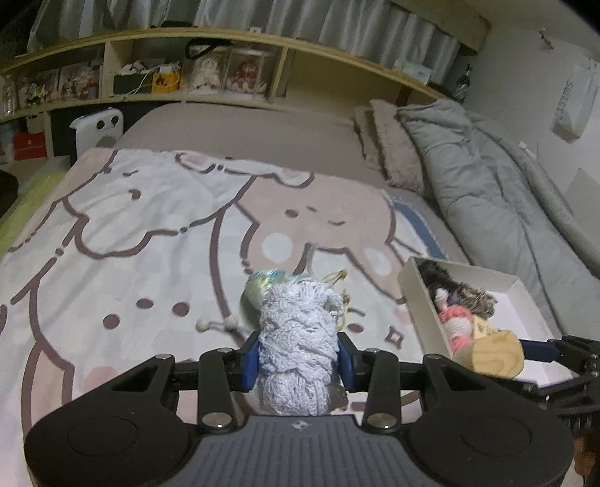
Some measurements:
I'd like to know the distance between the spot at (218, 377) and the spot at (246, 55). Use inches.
Close to 46.3 inches.
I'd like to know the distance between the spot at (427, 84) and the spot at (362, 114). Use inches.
Close to 17.9 inches.
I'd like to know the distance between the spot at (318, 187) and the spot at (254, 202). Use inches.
Close to 6.4 inches.
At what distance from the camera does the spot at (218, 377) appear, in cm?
The camera is 8.3 centimetres from the spot at (218, 377).
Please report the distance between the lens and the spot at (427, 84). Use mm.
It's roughly 1013 millimetres from the lens.
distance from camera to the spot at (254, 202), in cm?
Estimated at 47.5 centimetres.
